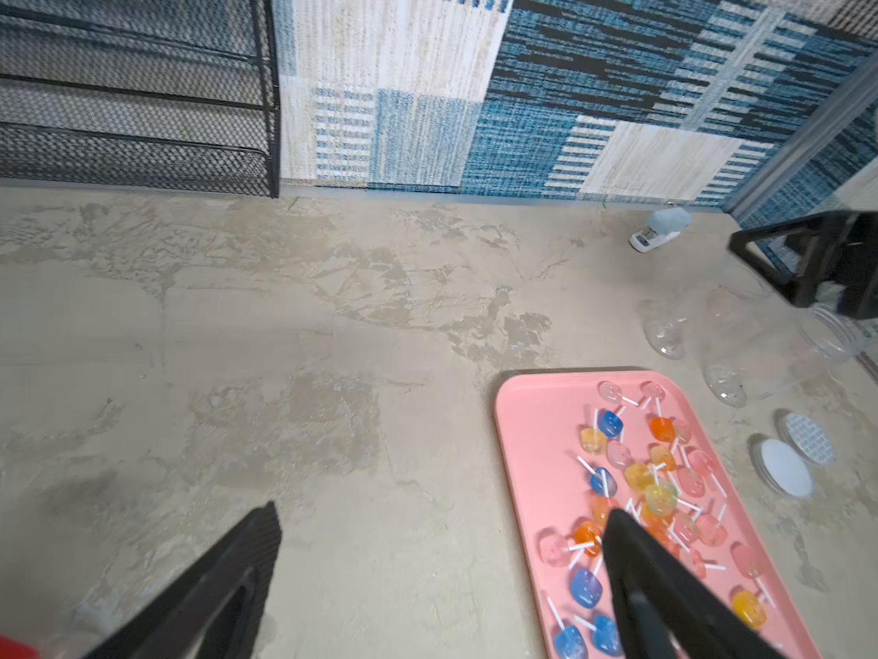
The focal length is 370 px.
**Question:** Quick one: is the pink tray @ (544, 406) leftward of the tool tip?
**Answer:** No

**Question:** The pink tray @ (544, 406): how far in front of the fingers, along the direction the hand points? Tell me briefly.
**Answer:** About 8.5 inches.

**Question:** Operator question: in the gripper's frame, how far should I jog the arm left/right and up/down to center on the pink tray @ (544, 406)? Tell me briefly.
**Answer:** You'd move 3.9 inches to the right and 5.5 inches down.

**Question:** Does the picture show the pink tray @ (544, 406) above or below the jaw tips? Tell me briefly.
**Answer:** The pink tray @ (544, 406) appears above the jaw tips in the picture.

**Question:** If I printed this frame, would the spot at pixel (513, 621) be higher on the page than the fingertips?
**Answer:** No.

